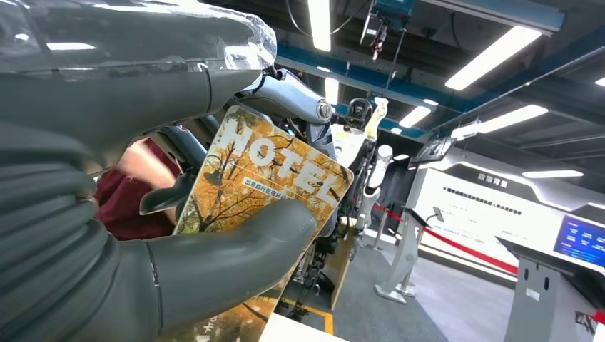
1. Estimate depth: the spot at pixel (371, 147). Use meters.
about 1.527 meters
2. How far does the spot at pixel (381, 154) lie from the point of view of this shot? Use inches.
about 58.8 inches
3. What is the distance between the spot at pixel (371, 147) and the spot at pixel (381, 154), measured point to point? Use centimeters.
about 6.6 centimeters
